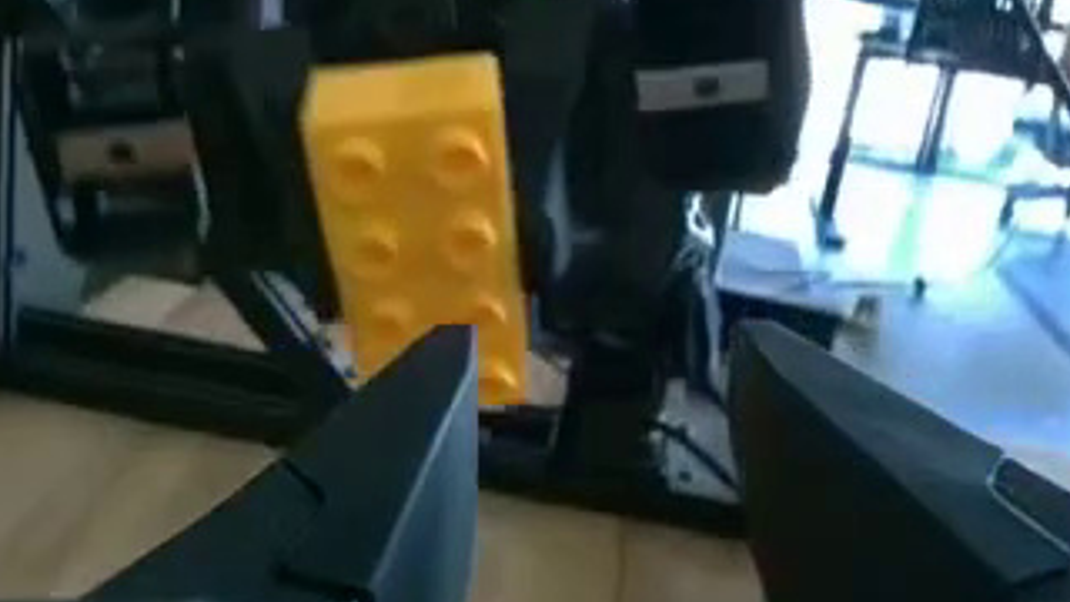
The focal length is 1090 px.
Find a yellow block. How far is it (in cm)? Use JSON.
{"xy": [402, 118], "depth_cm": 17.7}
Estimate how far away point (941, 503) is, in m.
0.070
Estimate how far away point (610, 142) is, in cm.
25.7
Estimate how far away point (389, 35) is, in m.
0.255
